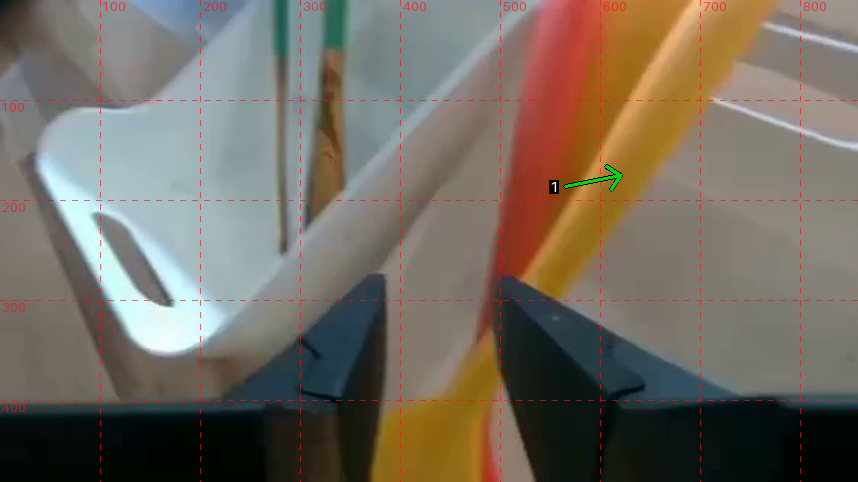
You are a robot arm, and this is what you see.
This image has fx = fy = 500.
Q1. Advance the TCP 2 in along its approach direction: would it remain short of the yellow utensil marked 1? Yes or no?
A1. no

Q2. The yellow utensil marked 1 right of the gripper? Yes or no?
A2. yes

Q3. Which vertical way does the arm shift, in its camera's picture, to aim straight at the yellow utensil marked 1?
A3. up

